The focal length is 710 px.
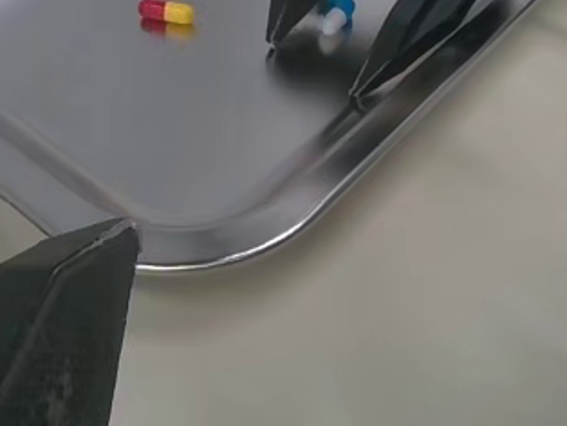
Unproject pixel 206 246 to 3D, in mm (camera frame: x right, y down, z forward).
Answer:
(-18, 8, 171)

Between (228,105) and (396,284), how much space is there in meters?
0.083

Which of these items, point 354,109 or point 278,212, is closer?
point 278,212

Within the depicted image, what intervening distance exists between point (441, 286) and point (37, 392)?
5.60 inches

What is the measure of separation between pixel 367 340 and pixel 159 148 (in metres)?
0.088

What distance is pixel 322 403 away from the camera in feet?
0.570

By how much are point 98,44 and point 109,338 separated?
18.3 cm

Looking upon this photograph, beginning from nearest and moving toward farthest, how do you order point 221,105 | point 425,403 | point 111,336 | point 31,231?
point 111,336 < point 425,403 < point 31,231 < point 221,105

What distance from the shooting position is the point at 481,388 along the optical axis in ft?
0.581

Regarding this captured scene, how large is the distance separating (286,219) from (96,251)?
0.308ft

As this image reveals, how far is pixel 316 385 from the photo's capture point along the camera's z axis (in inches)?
6.94

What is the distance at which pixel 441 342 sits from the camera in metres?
0.184

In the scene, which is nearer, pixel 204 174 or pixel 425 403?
pixel 425 403

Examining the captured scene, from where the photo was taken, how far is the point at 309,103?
0.772 feet

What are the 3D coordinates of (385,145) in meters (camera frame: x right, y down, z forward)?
(0.028, -0.019, 0.195)

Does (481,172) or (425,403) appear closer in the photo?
(425,403)

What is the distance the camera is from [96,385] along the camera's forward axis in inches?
3.33

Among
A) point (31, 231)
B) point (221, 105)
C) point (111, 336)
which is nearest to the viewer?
point (111, 336)

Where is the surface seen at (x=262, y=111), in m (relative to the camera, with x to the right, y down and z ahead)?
(-0.007, -0.034, 0.233)

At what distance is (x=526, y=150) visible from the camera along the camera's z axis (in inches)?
8.91

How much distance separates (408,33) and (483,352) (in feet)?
0.329

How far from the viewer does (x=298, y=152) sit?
0.222 meters

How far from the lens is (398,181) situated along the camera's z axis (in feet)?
0.707
